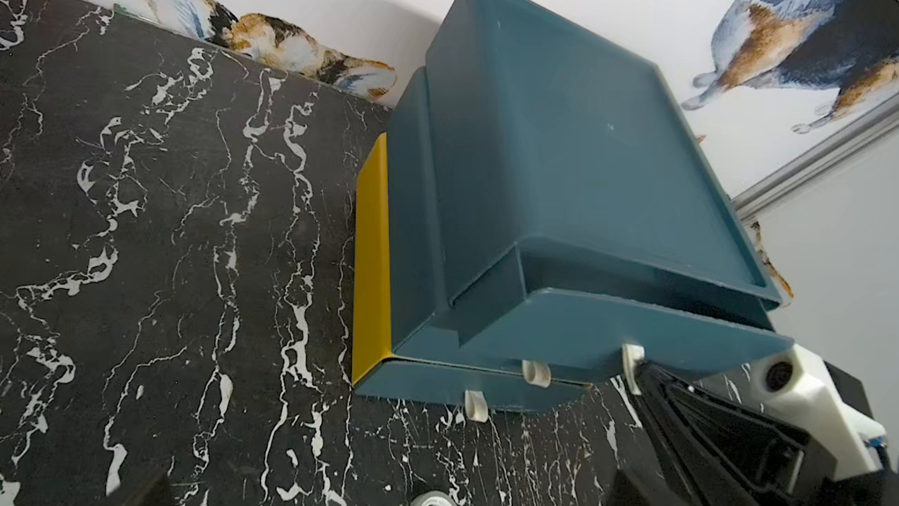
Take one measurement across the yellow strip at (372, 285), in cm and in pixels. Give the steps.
Physical size ≈ 19.1 cm
Edges: (372, 149), (372, 368)
Size in pixels = 368 − 149 = 219 px
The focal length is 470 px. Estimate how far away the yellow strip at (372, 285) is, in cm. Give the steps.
Distance from the camera = focal length × physical size ÷ size in pixels = 470 × 19.1 ÷ 219 = 41.0 cm
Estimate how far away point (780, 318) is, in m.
0.731
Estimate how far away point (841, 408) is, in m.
0.255
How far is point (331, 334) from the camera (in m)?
0.388
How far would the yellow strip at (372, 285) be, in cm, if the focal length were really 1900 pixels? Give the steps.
Distance from the camera = focal length × physical size ÷ size in pixels = 1900 × 19.1 ÷ 219 = 165.7 cm
